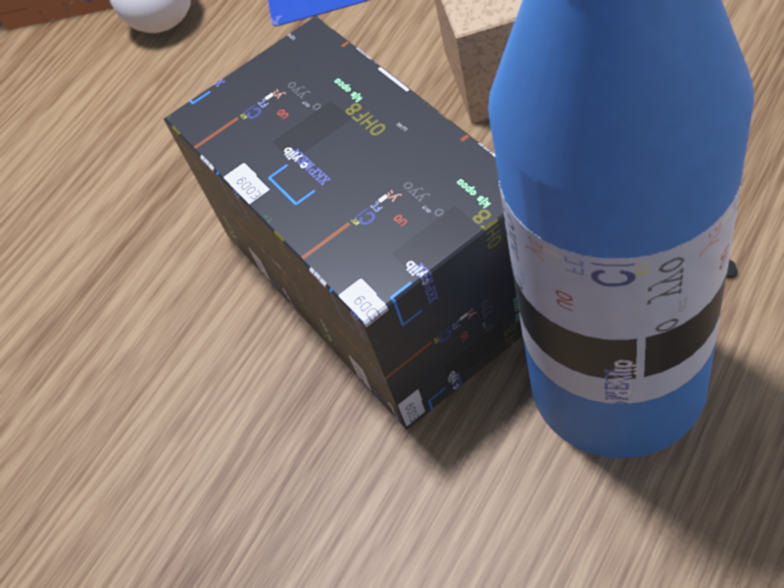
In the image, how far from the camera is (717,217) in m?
0.229

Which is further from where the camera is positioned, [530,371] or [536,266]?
[530,371]

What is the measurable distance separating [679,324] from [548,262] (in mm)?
44

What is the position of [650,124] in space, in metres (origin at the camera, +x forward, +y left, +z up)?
(0.200, -0.053, 0.035)

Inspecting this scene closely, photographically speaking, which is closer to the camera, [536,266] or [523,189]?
[523,189]

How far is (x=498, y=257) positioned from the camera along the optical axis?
0.310 m

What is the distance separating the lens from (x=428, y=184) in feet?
1.014

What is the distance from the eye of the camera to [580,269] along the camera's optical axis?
0.778 ft

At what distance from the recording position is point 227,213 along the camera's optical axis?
366mm

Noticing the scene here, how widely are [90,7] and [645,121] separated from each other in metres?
0.389

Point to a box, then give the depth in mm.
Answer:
[360,213], 308 mm

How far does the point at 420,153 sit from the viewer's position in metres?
0.317

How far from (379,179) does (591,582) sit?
0.468 feet

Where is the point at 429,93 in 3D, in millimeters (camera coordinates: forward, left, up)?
(433, -17, 89)

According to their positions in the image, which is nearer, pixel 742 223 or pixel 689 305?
pixel 689 305

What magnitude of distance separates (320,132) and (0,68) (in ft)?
0.831

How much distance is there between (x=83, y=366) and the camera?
38.7 centimetres

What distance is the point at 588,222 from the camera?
0.725ft
